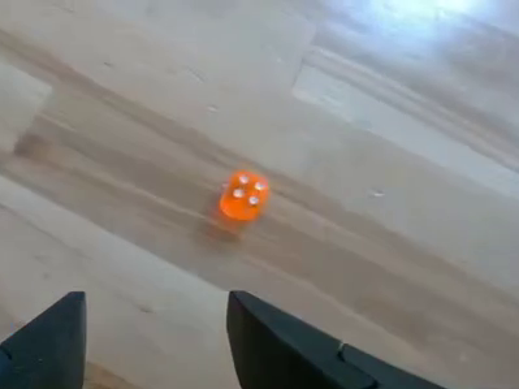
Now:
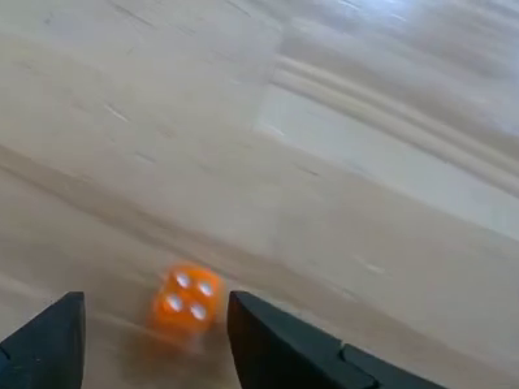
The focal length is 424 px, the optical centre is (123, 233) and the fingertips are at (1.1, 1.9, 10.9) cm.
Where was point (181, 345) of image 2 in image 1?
[238, 230]
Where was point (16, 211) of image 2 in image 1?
[126, 137]
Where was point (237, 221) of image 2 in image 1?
[279, 154]
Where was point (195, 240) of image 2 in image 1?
[249, 164]
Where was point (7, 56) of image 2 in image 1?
[120, 33]
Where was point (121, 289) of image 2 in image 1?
[197, 193]
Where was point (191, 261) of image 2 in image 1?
[247, 177]
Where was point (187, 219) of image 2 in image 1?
[244, 149]
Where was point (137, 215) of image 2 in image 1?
[209, 145]
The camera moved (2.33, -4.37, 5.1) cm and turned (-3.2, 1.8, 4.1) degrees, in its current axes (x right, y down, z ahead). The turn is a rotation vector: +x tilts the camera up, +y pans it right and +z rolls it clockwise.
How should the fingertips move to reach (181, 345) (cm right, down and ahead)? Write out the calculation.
Same point in image 1: (238, 230)
Lens distortion: small
Corrected for the turn = (238, 230) rotated by (3.2, -1.8, -4.1) degrees = (223, 199)
Shift in y = 199 - 345 = -146 px
Pixels from centre = 199 - 233 = -34 px
Depth = (focal length · move down - pixels from centre · move ahead) / shift = (424 · (-4.37) - (-34) · 5.1) / (-146) = (-1852.88 - (-173.4)) / (-146) = -1679.48 / (-146) = 11.5 cm
Right of the camera = (x - centre x) · depth / focal length = (181 - 123) · 11.5 / 424 = 1.6 cm
Down from the camera = (y - centre y) · depth / focal length = (345 - 233) · 11.5 / 424 = 3.0 cm
Offset = (right, down, depth) - fingertips = (1.6, 3.0, 11.5) - (1.1, 1.9, 10.9) = (0.5, 1.1, 0.6) cm
Between the fingers? maybe
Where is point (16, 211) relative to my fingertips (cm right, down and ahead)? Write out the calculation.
Same point in image 1: (126, 137)
Lens distortion: small
Corrected for the turn = (126, 137) rotated by (3.2, -1.8, -4.1) degrees = (105, 112)
Shift in y = 112 - 211 = -99 px
Pixels from centre = 112 - 233 = -121 px
Depth = (focal length · move down - pixels from centre · move ahead) / shift = (424 · (-4.37) - (-121) · 5.1) / (-99) = (-1852.88 - (-617.1)) / (-99) = -1235.78 / (-99) = 12.5 cm
Right of the camera = (x - centre x) · depth / focal length = (16 - 123) · 12.5 / 424 = -3.2 cm
Down from the camera = (y - centre y) · depth / focal length = (211 - 233) · 12.5 / 424 = -0.6 cm
Offset = (right, down, depth) - fingertips = (-3.2, -0.6, 12.5) - (1.1, 1.9, 10.9) = (-4.3, -2.5, 1.6) cm
Between the fingers? no
